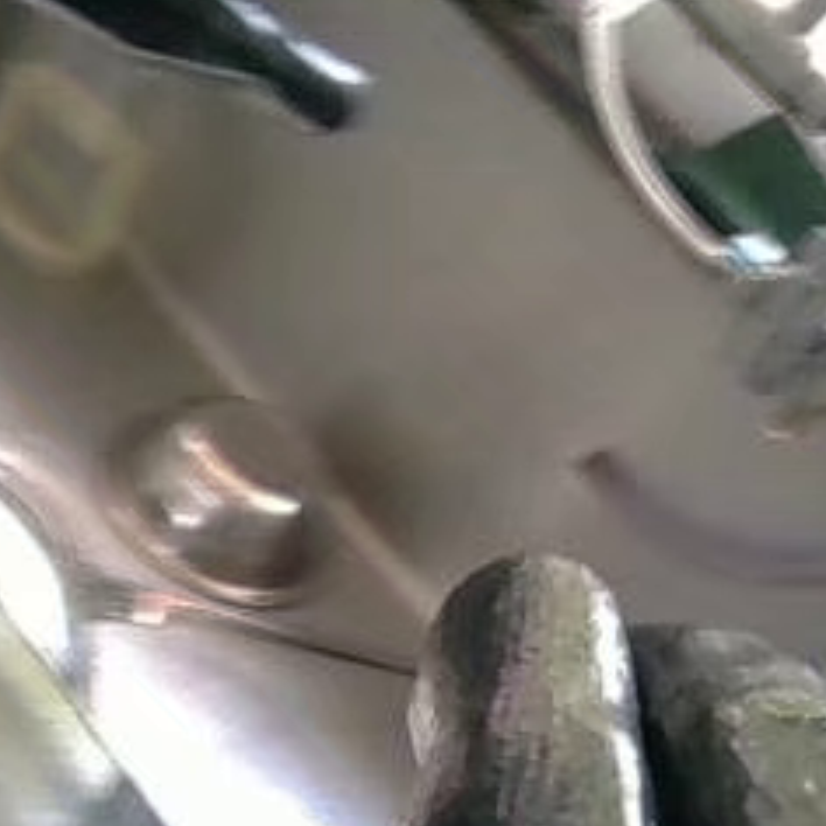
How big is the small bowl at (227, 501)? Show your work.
True size ≈ 10.0 cm
Endpoints: (152, 426), (305, 580)
Size in the image = sqrt((305 - 152)^2 + (580 - 426)^2) = 217 px
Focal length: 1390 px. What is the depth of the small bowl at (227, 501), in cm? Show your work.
Distance = focal length * true size / size in the image = 1390 * 10.0 / 217 = 64.1 cm
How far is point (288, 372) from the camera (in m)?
0.728
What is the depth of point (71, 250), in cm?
71.4
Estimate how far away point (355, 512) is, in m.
0.715
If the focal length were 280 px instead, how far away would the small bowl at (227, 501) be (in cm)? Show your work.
Distance = focal length * true size / size in the image = 280 * 10.0 / 217 = 12.9 cm
